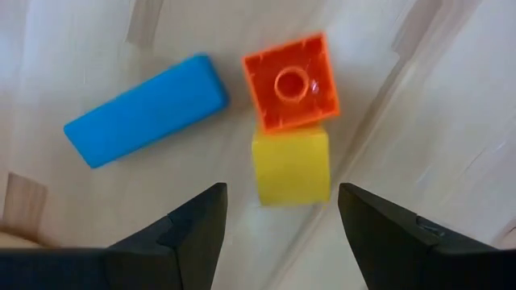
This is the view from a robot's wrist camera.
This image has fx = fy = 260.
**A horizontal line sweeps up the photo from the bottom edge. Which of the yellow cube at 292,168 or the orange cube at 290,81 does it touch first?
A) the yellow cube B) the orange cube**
A

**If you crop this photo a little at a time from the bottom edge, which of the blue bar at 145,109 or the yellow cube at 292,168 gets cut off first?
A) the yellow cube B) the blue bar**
A

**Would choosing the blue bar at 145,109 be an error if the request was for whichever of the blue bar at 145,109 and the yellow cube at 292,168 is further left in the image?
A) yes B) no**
B

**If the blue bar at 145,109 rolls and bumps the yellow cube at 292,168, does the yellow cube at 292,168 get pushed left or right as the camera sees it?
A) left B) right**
B

